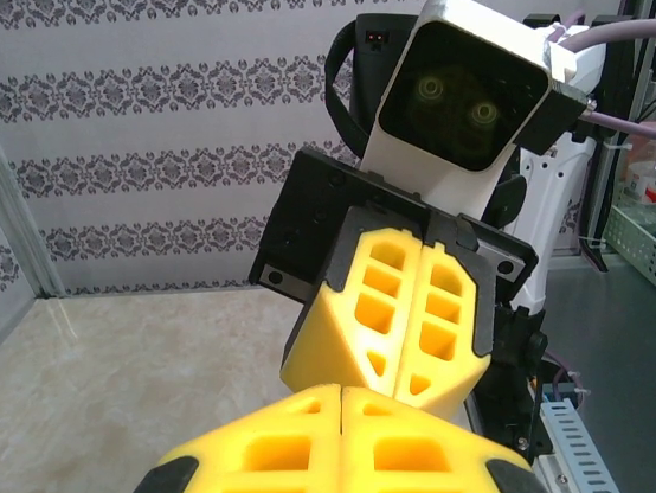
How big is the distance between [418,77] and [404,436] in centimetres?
10.4

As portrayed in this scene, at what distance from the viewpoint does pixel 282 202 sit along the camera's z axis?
172 millimetres

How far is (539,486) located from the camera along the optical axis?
59mm

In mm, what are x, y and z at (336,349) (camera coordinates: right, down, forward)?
(2, 25, 117)

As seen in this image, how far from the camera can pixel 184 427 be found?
23.25 inches

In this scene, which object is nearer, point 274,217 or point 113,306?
point 274,217

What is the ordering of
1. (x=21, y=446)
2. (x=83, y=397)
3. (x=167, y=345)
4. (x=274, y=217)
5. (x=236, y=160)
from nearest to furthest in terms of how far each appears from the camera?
(x=274, y=217) → (x=21, y=446) → (x=83, y=397) → (x=167, y=345) → (x=236, y=160)

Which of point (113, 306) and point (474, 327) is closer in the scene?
point (474, 327)

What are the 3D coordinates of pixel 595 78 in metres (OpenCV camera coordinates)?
(0.236, -0.148, 0.400)

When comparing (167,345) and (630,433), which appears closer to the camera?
(630,433)

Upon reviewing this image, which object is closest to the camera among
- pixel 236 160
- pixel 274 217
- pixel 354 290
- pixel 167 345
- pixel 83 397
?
pixel 354 290

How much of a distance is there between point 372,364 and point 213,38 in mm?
678

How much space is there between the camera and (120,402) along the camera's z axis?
63.4 cm

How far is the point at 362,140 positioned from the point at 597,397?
53.0cm

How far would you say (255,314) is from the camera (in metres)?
0.771

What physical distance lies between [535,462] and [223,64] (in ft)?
2.201

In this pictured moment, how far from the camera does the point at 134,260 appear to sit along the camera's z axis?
0.890 metres

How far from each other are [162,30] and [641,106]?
727mm

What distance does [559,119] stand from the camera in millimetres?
138

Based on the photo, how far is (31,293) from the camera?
0.886 meters

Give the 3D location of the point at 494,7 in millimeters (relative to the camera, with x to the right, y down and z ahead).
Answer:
(237, -340, 649)

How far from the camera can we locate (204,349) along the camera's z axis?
2.329 feet

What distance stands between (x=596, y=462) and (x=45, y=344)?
788mm
